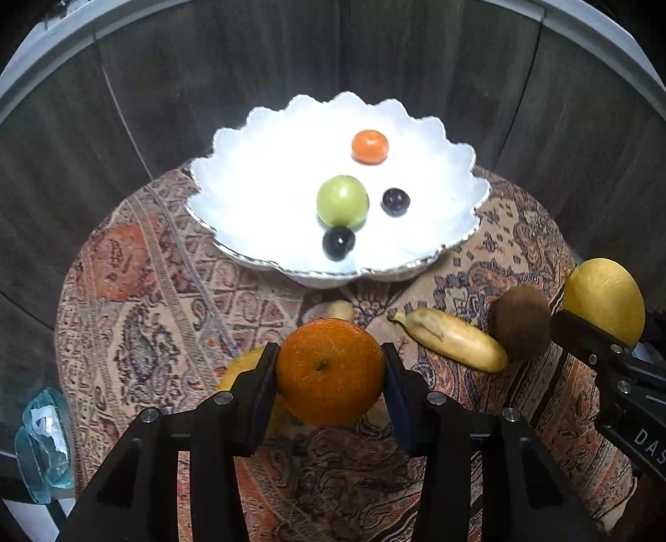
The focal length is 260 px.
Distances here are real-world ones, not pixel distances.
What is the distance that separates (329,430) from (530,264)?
0.261 m

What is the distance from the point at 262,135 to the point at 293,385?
29.2cm

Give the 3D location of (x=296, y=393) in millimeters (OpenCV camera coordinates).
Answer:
(-13, 45, 89)

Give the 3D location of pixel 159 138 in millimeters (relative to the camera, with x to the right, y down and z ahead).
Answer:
(-286, -223, 319)

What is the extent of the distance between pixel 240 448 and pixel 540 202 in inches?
19.17

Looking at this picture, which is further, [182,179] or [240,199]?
[182,179]

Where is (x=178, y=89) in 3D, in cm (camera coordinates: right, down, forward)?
(-24.3, -29.2, 28.3)

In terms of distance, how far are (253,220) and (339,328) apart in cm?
17.6

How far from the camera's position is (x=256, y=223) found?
0.238 metres

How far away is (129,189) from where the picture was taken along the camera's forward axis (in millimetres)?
331

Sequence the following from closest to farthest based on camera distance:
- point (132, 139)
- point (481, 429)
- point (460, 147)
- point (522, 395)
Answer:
point (481, 429)
point (522, 395)
point (460, 147)
point (132, 139)

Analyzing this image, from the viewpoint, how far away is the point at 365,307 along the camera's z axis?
8.21 inches

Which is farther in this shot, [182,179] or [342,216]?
[182,179]

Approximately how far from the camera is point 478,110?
1.021 ft

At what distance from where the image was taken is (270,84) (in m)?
0.395

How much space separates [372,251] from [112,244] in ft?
1.050

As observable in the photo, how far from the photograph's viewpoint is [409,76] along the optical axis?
1.177 ft

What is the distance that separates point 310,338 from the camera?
0.096m

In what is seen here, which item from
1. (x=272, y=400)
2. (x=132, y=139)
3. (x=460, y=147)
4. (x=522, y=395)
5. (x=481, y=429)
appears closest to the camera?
(x=481, y=429)

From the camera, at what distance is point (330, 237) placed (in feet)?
0.702

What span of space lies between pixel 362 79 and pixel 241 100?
251 millimetres

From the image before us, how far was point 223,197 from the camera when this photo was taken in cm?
22.6

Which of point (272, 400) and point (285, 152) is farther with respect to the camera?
point (285, 152)
